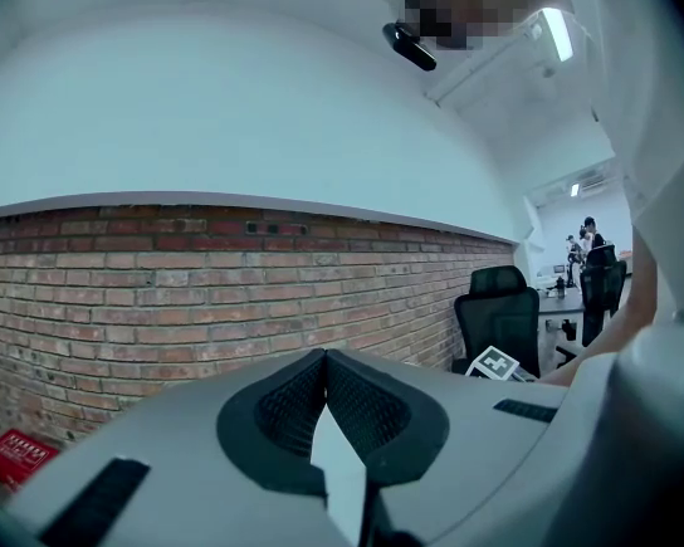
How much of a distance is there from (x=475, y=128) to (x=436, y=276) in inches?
105.41

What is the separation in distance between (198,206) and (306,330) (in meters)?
0.566

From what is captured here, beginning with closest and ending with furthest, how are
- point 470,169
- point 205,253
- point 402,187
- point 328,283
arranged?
point 205,253
point 328,283
point 402,187
point 470,169

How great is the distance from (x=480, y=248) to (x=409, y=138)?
3.873 feet

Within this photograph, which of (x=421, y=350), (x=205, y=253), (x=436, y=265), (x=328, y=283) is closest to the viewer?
(x=205, y=253)

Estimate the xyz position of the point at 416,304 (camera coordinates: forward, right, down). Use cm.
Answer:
(96.3, 38.8, 16.5)

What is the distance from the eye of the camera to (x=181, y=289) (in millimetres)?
462

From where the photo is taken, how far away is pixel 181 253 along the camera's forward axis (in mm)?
468

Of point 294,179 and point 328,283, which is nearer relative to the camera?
point 294,179

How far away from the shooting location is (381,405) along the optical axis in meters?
0.073

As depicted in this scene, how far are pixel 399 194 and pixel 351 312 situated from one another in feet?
1.842

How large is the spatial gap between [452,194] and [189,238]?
1419mm

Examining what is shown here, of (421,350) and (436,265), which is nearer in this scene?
(421,350)

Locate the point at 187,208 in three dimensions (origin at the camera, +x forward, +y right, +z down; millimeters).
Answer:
(479, -499, -208)

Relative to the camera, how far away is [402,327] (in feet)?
2.934

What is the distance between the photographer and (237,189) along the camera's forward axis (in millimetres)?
454

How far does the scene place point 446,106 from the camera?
155.8 centimetres

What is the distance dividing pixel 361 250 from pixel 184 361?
0.771m

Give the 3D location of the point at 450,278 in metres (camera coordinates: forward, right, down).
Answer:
(1.172, 0.710, 0.040)

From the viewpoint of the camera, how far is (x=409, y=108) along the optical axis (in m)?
1.054

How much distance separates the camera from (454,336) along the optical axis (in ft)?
3.719

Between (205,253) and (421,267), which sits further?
(421,267)

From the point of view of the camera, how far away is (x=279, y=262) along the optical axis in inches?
24.89
